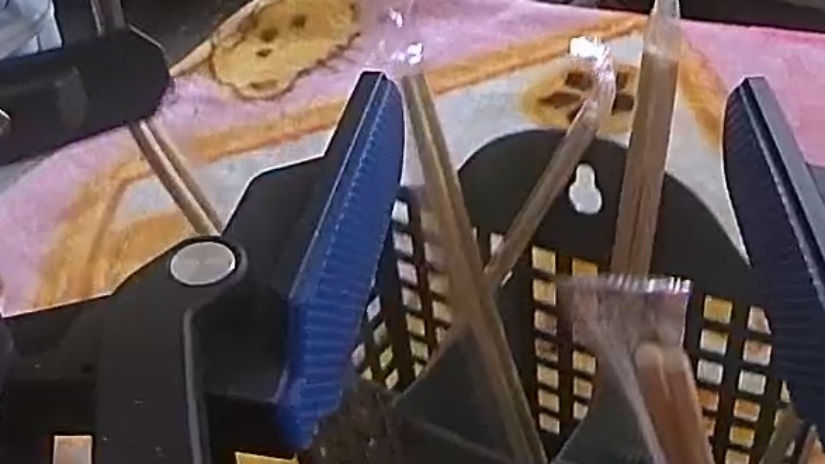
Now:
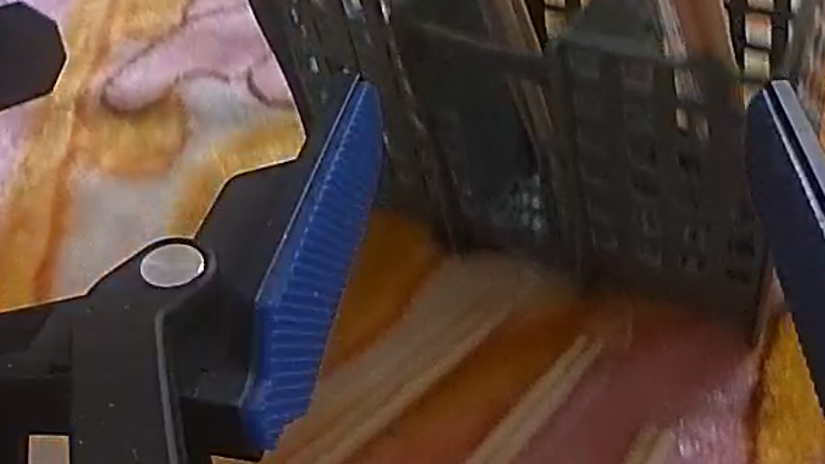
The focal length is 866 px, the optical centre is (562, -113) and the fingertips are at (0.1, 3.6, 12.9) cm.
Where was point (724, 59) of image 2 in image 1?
out of view
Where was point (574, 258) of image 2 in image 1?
out of view
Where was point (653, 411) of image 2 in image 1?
out of view
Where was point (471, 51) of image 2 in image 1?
[466, 452]
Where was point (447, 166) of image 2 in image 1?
out of view
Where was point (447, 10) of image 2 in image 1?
[445, 409]
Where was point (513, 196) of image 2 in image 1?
out of view
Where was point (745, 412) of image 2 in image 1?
out of view
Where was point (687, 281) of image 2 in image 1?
out of view
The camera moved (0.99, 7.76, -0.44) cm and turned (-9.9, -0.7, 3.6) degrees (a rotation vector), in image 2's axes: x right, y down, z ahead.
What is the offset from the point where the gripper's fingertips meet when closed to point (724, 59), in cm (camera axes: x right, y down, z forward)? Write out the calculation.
In image 1: out of view, so can't triangulate
Estimated depth ≈ 19.8 cm
Right of the camera = (x - centre x) × depth / focal length = (724 - 562) × 19.8 / 866 = 3.7 cm
Down from the camera = (y - centre y) × depth / focal length = (59 - (-113)) × 19.8 / 866 = 3.9 cm
Offset = (right, down, depth) - fingertips = (3.7, 3.9, 19.8) - (0.1, 3.6, 12.9) = (3.6, 0.3, 6.9) cm
Would the fingertips close on that exact spot? no
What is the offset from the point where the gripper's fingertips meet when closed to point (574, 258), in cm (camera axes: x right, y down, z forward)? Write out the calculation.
In image 1: out of view, so can't triangulate
Estimated depth ≈ 25.9 cm
Right of the camera ≈ 0.4 cm
Down from the camera ≈ 11.8 cm
Offset = (right, down, depth) - fingertips = (0.4, 11.8, 25.9) - (0.1, 3.6, 12.9) = (0.3, 8.2, 13.0) cm
Would the fingertips close on that exact spot? no
